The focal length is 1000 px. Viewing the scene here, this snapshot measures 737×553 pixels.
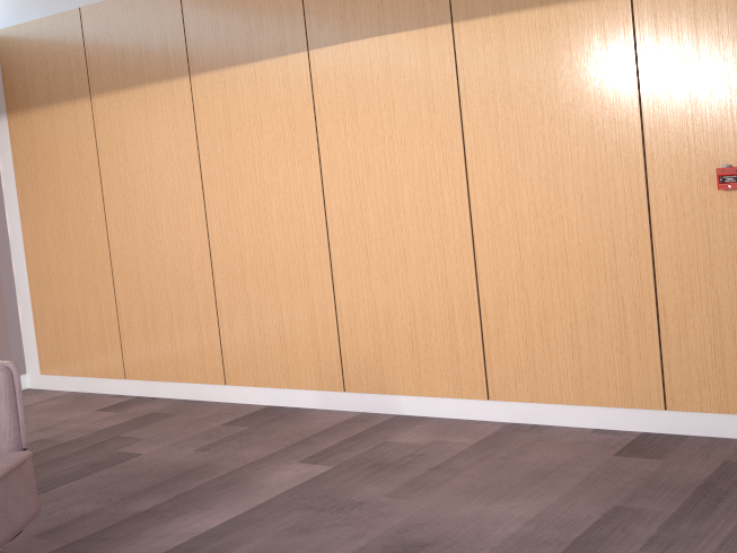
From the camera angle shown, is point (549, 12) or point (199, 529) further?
point (549, 12)

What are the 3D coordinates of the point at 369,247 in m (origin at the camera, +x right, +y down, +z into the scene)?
(0.01, -0.18, 6.39)

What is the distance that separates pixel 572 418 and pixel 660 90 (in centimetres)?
190

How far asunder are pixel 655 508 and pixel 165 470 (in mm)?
2778

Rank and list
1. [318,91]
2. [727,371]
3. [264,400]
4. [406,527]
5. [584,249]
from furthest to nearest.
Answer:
1. [264,400]
2. [318,91]
3. [584,249]
4. [727,371]
5. [406,527]

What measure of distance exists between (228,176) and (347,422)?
1.93 meters

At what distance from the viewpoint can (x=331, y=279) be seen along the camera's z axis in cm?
660

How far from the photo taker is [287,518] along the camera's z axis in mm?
4742

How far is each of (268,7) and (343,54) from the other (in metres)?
0.70

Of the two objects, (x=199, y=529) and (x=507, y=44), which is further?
(x=507, y=44)

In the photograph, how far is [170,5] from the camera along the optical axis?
7079mm

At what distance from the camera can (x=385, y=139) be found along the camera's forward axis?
619 centimetres

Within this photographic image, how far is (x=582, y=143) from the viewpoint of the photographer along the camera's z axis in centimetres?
545

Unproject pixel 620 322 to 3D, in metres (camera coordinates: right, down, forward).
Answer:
(1.38, 0.25, 5.48)

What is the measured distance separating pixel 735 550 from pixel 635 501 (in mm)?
661

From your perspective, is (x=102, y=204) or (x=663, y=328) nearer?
(x=663, y=328)

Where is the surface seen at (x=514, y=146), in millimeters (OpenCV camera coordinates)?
(832, -746, 5692)

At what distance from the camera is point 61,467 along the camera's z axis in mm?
6047

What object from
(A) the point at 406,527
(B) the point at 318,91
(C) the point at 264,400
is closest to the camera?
(A) the point at 406,527

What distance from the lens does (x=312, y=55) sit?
642cm

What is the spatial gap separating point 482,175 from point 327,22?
57.6 inches

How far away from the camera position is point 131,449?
20.7ft

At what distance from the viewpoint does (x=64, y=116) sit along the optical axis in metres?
7.92
